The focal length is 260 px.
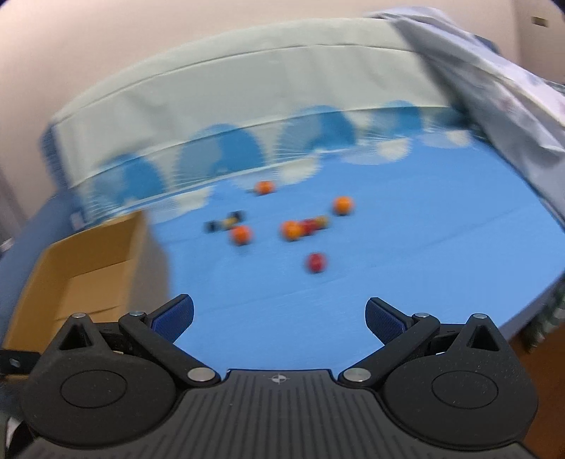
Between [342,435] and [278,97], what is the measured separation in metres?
0.78

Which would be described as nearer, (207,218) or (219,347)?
(219,347)

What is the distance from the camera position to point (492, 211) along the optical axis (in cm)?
48.5

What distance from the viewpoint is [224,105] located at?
0.67 meters

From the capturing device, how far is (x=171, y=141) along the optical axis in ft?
2.20

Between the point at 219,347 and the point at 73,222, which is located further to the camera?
the point at 73,222

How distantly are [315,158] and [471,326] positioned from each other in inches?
29.97

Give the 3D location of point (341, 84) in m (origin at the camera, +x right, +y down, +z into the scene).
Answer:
(0.188, -0.462, 0.695)

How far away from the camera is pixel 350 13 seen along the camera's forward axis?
2.216 ft

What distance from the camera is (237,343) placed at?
371mm

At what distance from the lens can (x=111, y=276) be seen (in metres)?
0.49

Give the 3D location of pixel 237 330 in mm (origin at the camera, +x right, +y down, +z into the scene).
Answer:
(-66, 147, 390)

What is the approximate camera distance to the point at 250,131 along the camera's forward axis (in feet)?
2.33

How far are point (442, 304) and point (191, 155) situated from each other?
0.70m

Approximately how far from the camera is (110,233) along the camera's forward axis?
45.7 cm

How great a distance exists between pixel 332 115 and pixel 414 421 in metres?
0.81

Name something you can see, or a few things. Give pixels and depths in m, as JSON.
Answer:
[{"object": "red fruit", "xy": [316, 262], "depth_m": 0.452}, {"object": "box", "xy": [81, 268], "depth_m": 0.477}]

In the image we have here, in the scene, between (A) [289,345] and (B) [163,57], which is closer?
(A) [289,345]
